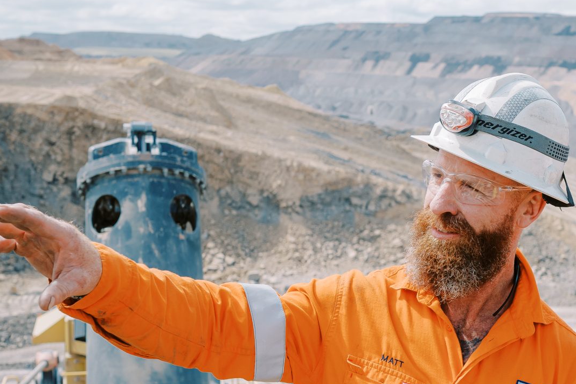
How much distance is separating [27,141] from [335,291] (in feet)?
87.7

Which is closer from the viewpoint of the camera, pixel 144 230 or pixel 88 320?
pixel 88 320

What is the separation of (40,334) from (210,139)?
651 inches

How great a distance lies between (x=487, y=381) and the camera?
214 cm

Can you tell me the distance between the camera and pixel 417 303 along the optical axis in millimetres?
2303

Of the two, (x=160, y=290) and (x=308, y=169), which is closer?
(x=160, y=290)

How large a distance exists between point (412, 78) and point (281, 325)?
7761 centimetres

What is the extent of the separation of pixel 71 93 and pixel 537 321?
31.5 meters

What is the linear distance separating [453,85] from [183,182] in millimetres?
71412

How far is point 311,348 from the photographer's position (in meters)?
2.34

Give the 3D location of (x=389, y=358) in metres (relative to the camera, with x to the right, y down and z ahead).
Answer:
(0.28, 0.47, 2.23)

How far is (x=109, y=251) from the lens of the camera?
2225mm

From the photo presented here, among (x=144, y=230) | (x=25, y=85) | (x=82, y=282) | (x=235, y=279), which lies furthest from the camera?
(x=25, y=85)

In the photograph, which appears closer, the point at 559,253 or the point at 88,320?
the point at 88,320

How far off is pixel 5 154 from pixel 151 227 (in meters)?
23.8

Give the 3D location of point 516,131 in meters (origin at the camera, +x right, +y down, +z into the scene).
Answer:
(0.71, -0.19, 2.46)

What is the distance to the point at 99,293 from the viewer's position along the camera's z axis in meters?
2.14

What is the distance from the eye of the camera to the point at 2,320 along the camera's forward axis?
71.8 ft

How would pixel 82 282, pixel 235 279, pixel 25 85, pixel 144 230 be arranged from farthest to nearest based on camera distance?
1. pixel 25 85
2. pixel 235 279
3. pixel 144 230
4. pixel 82 282

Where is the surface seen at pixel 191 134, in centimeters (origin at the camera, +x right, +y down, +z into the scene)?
(-319, -193, 2896)

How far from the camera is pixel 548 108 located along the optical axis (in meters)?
2.52

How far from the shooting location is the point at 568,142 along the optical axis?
94.5 inches

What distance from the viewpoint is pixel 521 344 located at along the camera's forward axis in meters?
2.21
